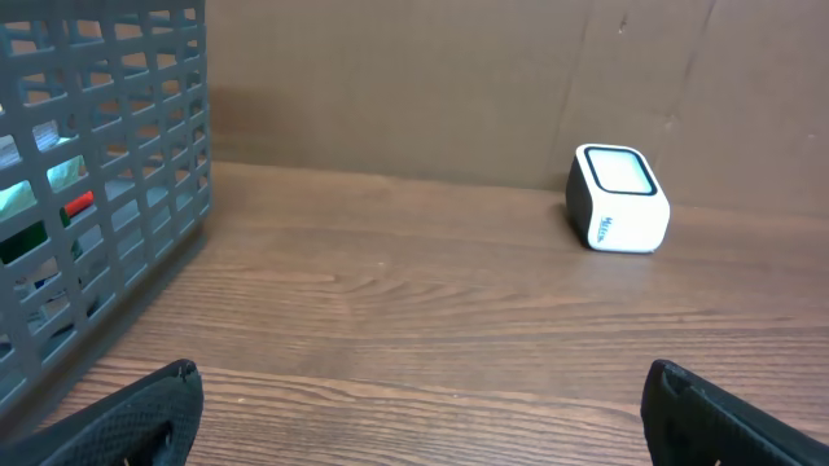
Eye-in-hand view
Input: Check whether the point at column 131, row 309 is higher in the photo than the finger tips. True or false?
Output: True.
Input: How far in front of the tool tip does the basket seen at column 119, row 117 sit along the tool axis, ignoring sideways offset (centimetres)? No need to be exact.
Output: 20 cm ahead.
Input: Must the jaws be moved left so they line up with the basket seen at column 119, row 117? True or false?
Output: true
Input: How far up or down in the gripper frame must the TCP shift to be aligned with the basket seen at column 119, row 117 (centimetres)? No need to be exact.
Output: The gripper should go 2 cm up.
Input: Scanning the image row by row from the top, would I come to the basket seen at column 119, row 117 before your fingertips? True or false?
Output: True.
